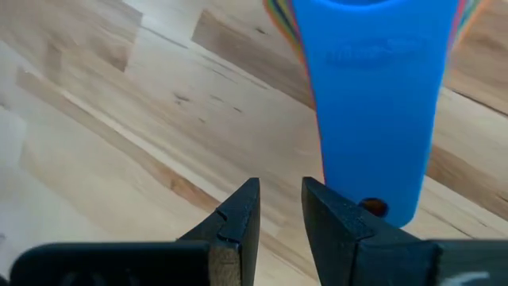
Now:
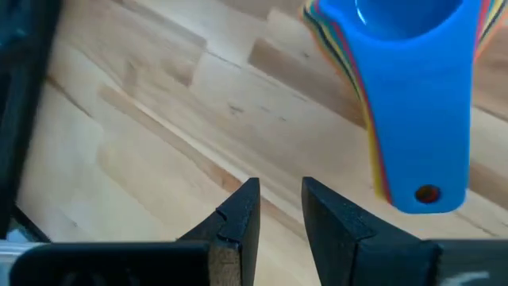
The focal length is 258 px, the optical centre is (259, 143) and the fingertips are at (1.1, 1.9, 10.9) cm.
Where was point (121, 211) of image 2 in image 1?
[57, 220]
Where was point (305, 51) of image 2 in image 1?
[259, 26]
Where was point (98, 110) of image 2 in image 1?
[17, 101]
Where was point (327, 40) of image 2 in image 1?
[278, 6]
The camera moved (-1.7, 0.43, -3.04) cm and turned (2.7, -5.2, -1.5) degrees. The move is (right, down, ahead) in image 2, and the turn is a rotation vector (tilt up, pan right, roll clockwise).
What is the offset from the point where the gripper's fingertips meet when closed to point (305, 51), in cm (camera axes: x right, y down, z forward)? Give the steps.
Same point in image 1: (259, 26)
Lens distortion: small
Without the rotation = (259, 26) rotated by (-2.7, 5.2, 1.5) degrees = (285, 40)
Parallax in x = 285 − 305 = -20 px
Pixels from centre = 285 − 259 = 26 px
Depth = (focal length × move right − pixels from centre × move ahead) ÷ parallax = (258 × (-1.7) − 26 × (-3.04)) ÷ (-20) = (-438.6 − (-79.04)) ÷ (-20) = -359.56 ÷ (-20) = 18.0 cm
Right of the camera = (x − centre x) × depth ÷ focal length = (305 − 259) × 18.0 ÷ 258 = 3.2 cm
Down from the camera = (y − centre y) × depth ÷ focal length = (51 − 143) × 18.0 ÷ 258 = -6.4 cm
From the fingertips = (right, down, depth) − fingertips = (3.2, -6.4, 18.0) − (1.1, 1.9, 10.9) = (2.1, -8.3, 7.1) cm
Between the fingers? no
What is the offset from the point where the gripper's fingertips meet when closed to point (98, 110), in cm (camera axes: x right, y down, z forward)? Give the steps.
Same point in image 1: (17, 101)
Lens distortion: small
Without the rotation = (17, 101) rotated by (-2.7, 5.2, 1.5) degrees = (60, 111)
Parallax in x = 60 − 98 = -38 px
Pixels from centre = 60 − 259 = -199 px
Depth = (focal length × move right − pixels from centre × move ahead) ÷ parallax = (258 × (-1.7) − (-199) × (-3.04)) ÷ (-38) = (-438.6 − 604.96) ÷ (-38) = -1043.56 ÷ (-38) = 27.5 cm
Right of the camera = (x − centre x) × depth ÷ focal length = (98 − 259) × 27.5 ÷ 258 = -17.2 cm
Down from the camera = (y − centre y) × depth ÷ focal length = (110 − 143) × 27.5 ÷ 258 = -3.5 cm
From the fingertips = (right, down, depth) − fingertips = (-17.2, -3.5, 27.5) − (1.1, 1.9, 10.9) = (-18.3, -5.4, 16.6) cm
Between the fingers? no
